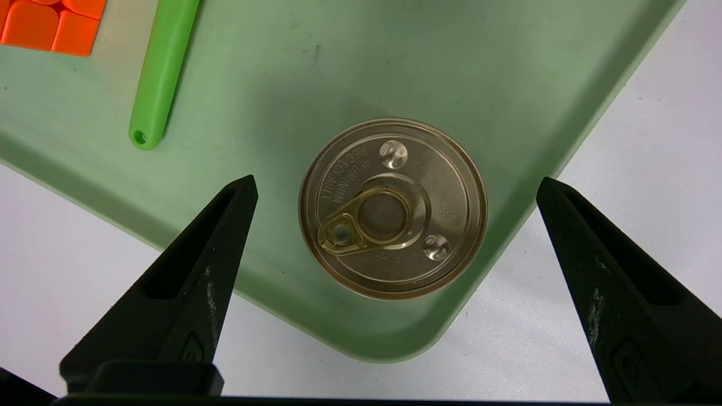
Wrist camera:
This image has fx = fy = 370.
Work out how far the tin at (392, 208) is from the camera's viewpoint.
A: 6 cm B: 13 cm
B: 13 cm
Can you tell how far the spot at pixel (236, 195) is from the camera?
A: 23 cm B: 5 cm C: 11 cm
C: 11 cm
What's the range from the camera to the spot at pixel (489, 344)?
A: 28 cm B: 18 cm
B: 18 cm
